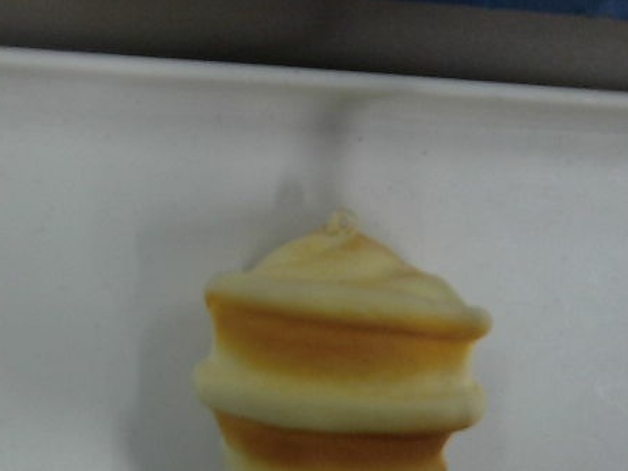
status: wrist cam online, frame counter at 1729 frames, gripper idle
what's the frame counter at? 1729 frames
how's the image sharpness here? It's a bit soft and blurry, with little fine detail.
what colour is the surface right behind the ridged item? white or light grey
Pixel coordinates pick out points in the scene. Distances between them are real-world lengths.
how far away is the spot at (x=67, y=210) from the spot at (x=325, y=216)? 2.3 in
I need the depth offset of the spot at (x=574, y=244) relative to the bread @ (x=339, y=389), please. 1.5 in
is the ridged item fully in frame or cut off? It's cut off by the bottom edge of the image.
